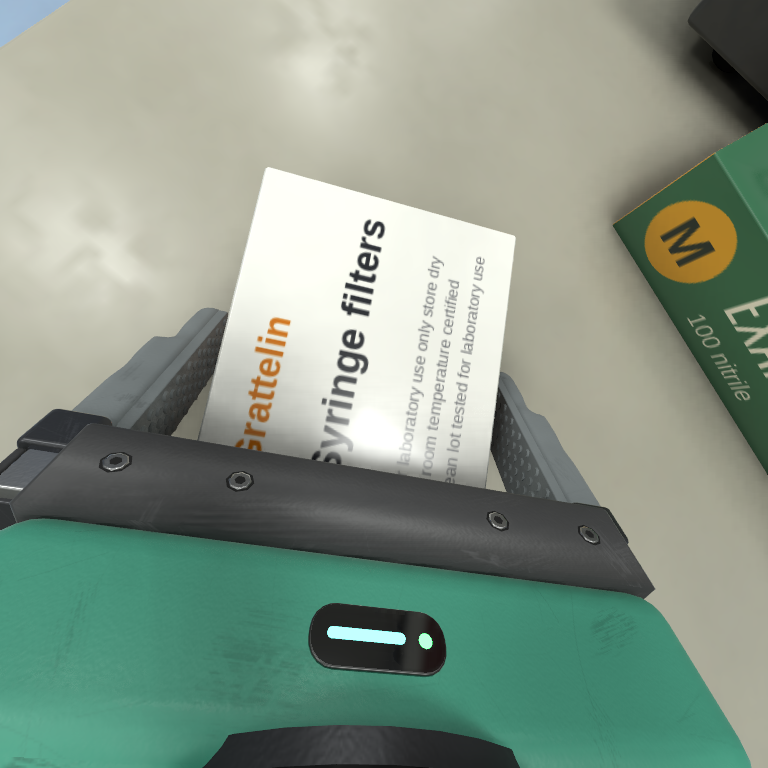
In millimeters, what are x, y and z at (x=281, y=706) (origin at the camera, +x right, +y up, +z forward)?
(-12, -37, 44)

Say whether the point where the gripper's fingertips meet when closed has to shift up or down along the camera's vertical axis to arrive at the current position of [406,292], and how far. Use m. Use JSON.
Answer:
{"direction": "up", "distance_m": 0.021}

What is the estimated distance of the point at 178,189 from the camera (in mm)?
193

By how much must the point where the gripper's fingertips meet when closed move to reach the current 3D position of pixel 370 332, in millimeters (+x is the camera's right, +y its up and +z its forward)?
(6, 7, -41)

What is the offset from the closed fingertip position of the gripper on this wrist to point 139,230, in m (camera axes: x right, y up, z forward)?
(-0.109, 0.065, 0.022)

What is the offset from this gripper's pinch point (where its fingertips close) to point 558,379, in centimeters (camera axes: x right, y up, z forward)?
(11.0, -0.7, 5.4)

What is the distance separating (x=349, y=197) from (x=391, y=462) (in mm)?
89

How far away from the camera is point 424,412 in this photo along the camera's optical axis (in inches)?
4.84

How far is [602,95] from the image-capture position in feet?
0.83

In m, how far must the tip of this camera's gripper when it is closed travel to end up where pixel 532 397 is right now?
0.11

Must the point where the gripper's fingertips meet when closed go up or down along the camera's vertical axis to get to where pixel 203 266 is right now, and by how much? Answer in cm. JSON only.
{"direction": "up", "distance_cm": 4.9}

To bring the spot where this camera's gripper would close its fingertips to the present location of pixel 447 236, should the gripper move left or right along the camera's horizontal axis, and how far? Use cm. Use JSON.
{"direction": "right", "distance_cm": 3.2}

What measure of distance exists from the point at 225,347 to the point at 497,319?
89 millimetres

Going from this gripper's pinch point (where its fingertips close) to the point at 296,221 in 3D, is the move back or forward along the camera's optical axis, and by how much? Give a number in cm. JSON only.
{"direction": "back", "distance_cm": 4.1}

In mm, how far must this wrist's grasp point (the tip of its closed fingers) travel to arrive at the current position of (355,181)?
113

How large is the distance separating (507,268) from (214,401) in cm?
10.7

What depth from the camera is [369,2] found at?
0.23m

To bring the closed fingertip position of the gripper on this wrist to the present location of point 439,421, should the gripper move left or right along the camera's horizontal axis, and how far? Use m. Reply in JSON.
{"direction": "right", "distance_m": 0.028}

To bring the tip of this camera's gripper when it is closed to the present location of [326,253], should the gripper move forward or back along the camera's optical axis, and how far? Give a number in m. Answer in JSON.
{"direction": "back", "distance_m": 0.040}

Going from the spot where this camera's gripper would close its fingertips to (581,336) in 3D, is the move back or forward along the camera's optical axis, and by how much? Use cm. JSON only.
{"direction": "forward", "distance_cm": 6.1}
